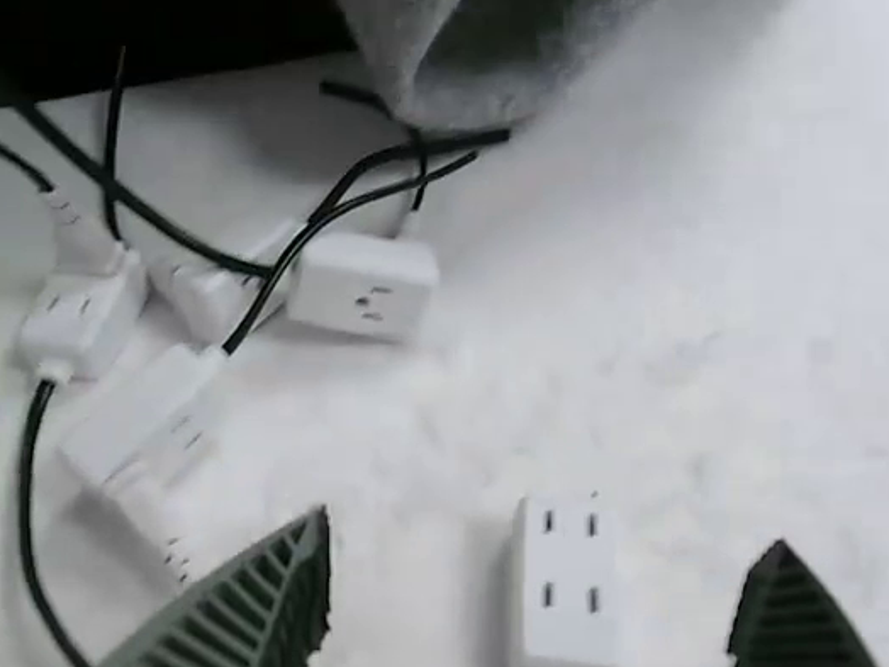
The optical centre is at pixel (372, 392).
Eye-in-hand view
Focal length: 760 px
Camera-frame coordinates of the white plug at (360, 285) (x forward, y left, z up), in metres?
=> [0.261, 0.004, 0.037]
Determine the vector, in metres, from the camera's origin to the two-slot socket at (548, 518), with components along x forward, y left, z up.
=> [0.218, -0.050, -0.035]
